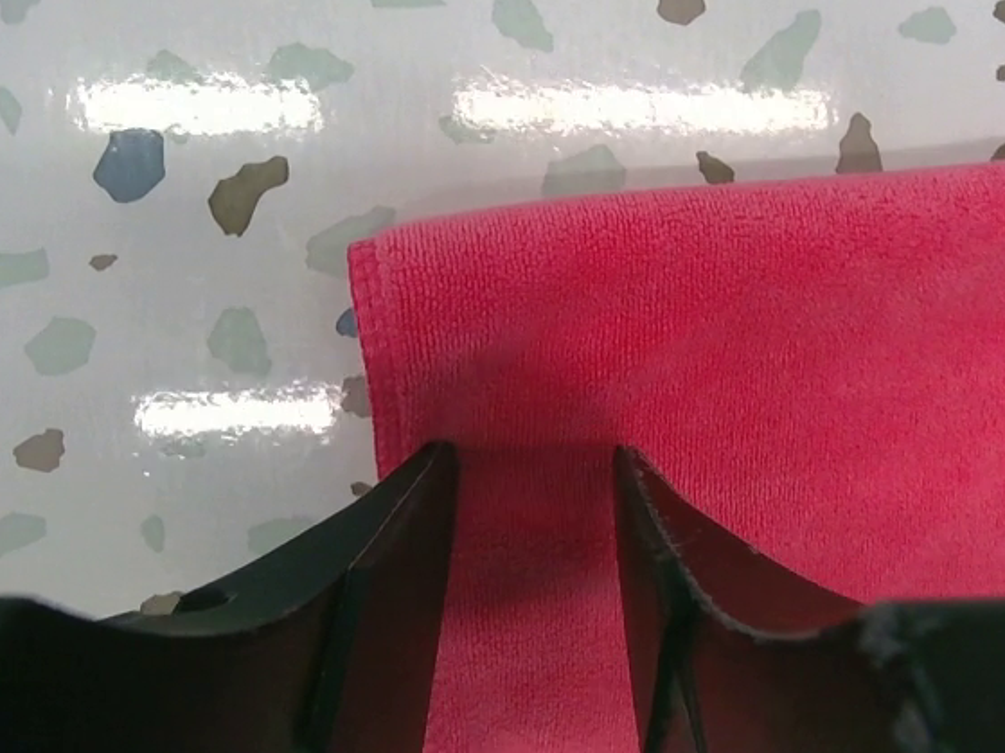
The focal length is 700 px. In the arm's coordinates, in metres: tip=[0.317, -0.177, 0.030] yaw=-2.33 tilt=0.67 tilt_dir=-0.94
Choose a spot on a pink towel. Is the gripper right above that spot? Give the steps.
Pink towel: at (876, 369)
Going straight down, the gripper lands at: (530, 455)
Error right in the picture: about 0.081 m
Error up in the picture: about 0.016 m
Picture right, in the arm's axes = (cos(yaw), sin(yaw)) = (cos(-2.33), sin(-2.33)) = (-0.688, -0.725)
Picture up, in the arm's axes = (-sin(yaw), cos(yaw)) = (0.725, -0.688)
Move = error right * picture right + error up * picture up = 0.081 * (-0.688, -0.725) + 0.016 * (0.725, -0.688) = (-0.044, -0.070) m
New position = tip + move = (0.317, -0.177) + (-0.044, -0.070) = (0.273, -0.247) m
Distance to move = sqrt((-0.044)^2 + (-0.070)^2) = 0.083 m
Lined up (within 0.02 m)? 0.083 >= 0.02, so no
